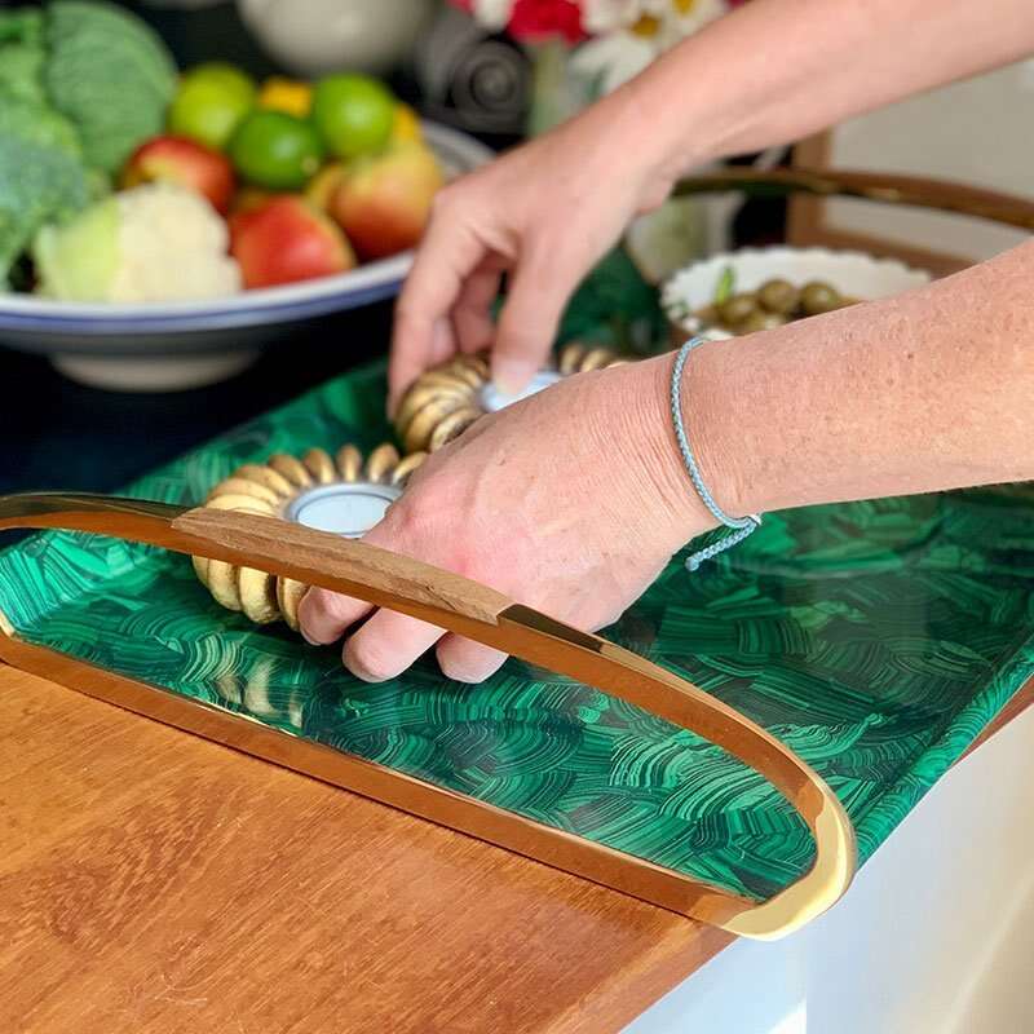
[INFO] 3D dist the beaded bracelet at 694,472 to the gold tealight holder at 306,506: 193 millimeters.
[INFO] real distance the white tealight candle at 344,507 to the white bowl with olives at 777,288: 277 millimeters.
[INFO] measured depth of the white tealight candle at 344,507: 978 millimeters.
